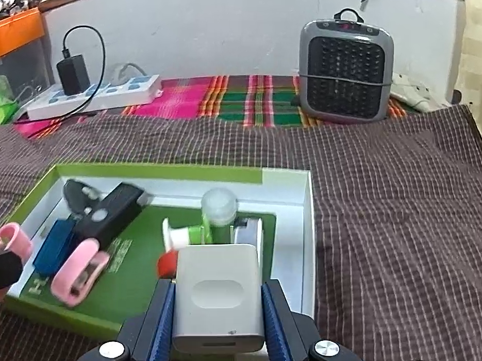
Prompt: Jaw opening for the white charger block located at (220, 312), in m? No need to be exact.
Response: about 0.03 m

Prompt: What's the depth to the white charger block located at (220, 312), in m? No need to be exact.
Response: about 0.11 m

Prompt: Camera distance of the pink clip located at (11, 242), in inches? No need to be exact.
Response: about 6 in

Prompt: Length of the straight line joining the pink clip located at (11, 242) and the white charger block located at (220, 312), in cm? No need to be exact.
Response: about 12 cm

